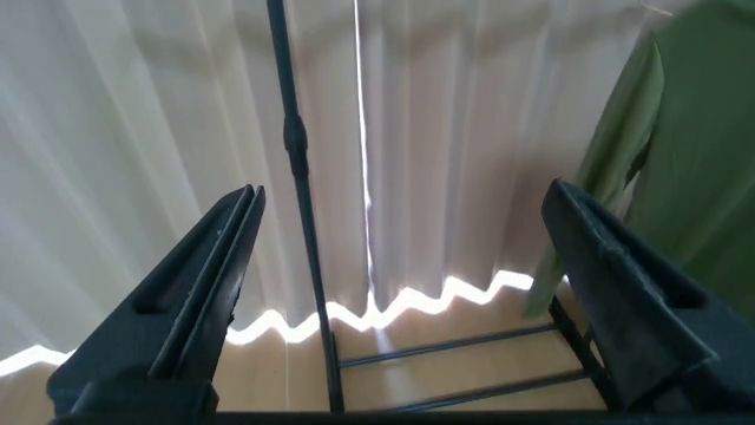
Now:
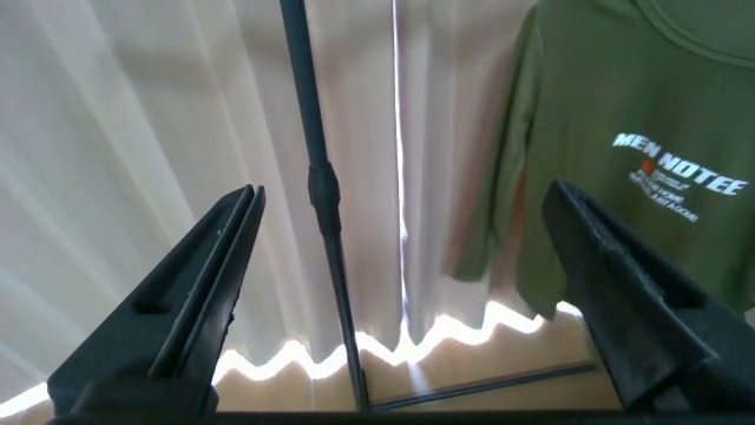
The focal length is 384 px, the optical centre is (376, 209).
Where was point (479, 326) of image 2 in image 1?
[438, 297]
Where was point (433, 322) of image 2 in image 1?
[397, 294]
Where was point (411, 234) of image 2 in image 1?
[374, 203]
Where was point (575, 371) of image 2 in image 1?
[520, 334]
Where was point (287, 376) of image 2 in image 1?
[265, 340]
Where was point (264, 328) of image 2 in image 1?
[246, 294]
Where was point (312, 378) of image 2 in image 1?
[287, 342]
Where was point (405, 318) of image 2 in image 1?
[371, 287]
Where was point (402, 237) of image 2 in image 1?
[367, 207]
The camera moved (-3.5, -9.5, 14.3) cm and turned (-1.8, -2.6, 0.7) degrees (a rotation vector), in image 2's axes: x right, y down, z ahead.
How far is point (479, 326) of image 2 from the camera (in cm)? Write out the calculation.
Same point in image 1: (438, 297)
Lens distortion: small
Corrected for the turn = (438, 297) rotated by (1.8, 2.6, -0.7) degrees = (457, 284)
Shift in y = 284 - 326 = -42 px
Pixels from centre = 284 - 209 = 75 px
Depth = (focal length · move down - pixels from centre · move ahead) / shift = (384 · (-9.5) - 75 · 14.3) / (-42) = (-3648 - 1072.5) / (-42) = -4720.5 / (-42) = 112.4 cm
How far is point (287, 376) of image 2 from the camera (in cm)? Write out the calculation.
Same point in image 1: (265, 340)
Lens distortion: small
Corrected for the turn = (265, 340) rotated by (1.8, 2.6, -0.7) degrees = (286, 326)
Shift in y = 326 - 376 = -50 px
Pixels from centre = 326 - 209 = 117 px
Depth = (focal length · move down - pixels from centre · move ahead) / shift = (384 · (-9.5) - 117 · 14.3) / (-50) = (-3648 - 1673.1) / (-50) = -5321.1 / (-50) = 106.4 cm
